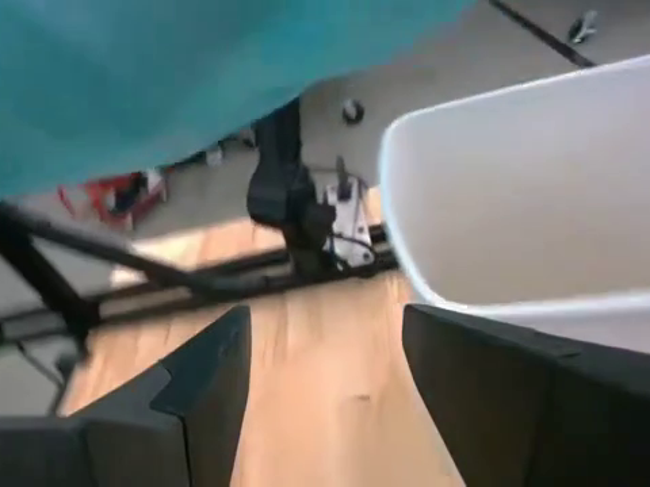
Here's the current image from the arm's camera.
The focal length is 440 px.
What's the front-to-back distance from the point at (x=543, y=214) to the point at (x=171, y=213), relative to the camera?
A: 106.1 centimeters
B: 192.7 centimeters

B

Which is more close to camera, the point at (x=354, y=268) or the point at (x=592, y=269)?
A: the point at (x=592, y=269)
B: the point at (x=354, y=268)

A

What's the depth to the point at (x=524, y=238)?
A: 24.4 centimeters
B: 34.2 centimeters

B

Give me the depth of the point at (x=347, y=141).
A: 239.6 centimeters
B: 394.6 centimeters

A

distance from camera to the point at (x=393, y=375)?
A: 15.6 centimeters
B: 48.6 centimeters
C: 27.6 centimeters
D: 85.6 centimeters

B

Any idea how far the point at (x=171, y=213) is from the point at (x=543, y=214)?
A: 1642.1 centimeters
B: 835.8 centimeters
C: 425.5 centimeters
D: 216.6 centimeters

D

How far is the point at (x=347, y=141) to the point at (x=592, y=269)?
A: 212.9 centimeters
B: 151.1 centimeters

A

